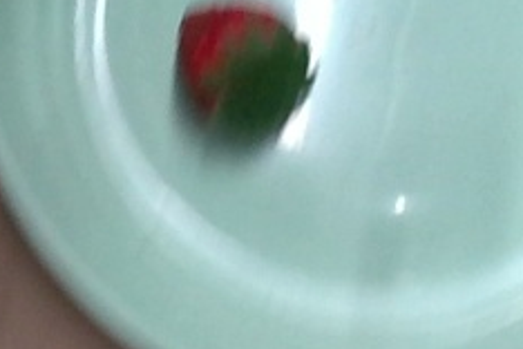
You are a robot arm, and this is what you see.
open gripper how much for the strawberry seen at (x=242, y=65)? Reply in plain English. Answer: The span of the strawberry seen at (x=242, y=65) from edge to edge is 0.03 metres.
